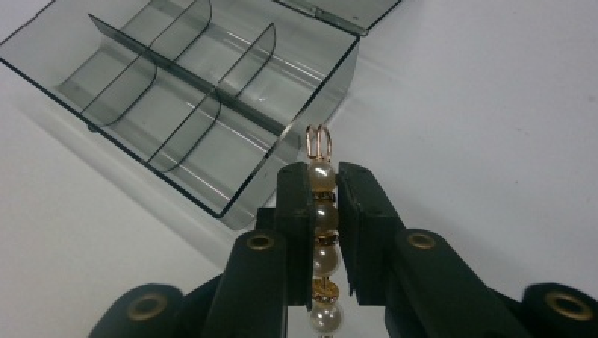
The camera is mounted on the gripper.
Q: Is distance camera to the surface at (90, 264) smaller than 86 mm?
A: no
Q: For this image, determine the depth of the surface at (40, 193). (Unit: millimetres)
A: 205 mm
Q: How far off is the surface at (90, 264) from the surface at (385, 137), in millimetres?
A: 190 mm
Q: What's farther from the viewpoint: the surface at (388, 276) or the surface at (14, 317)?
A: the surface at (14, 317)
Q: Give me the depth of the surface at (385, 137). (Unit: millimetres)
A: 205 mm
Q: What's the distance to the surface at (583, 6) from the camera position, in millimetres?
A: 231 mm
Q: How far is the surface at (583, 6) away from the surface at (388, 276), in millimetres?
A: 273 mm
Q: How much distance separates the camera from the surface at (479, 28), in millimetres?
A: 231 mm
